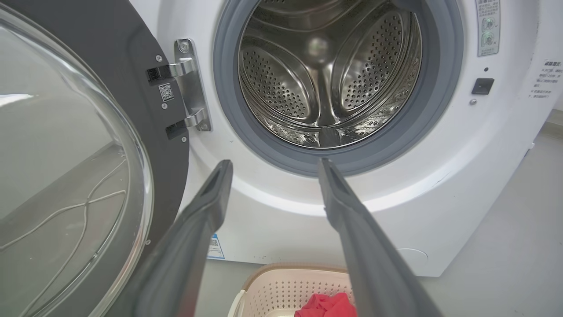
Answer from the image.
1. What is the depth value of the surface at x=201, y=55 in cm? Format: JSON
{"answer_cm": 31}
2. How far is the surface at x=100, y=245 from where the picture was taken in cm? Format: JSON
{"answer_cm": 25}
3. How far into the scene is the surface at x=457, y=107, counting from the camera in cm? Format: JSON
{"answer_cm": 31}
4. What is the direct line distance between the surface at x=385, y=36 and the surface at x=400, y=107 in cm? Format: JSON
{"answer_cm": 35}
